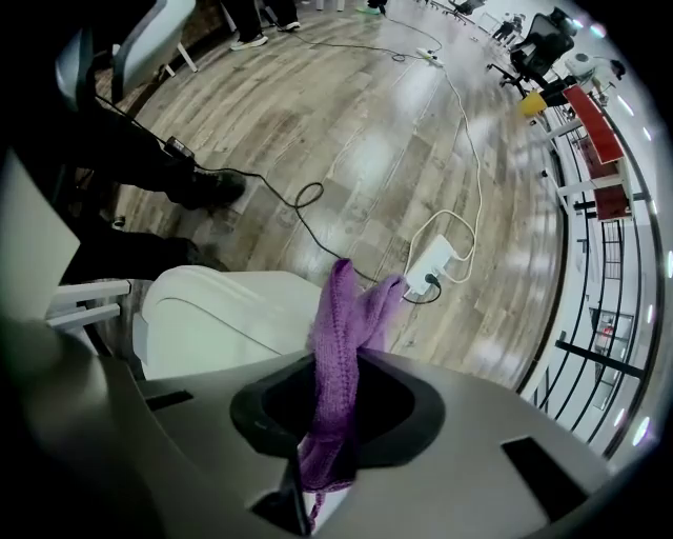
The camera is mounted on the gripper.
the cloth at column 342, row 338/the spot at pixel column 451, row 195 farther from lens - The spot at pixel column 451, row 195.
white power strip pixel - column 428, row 264
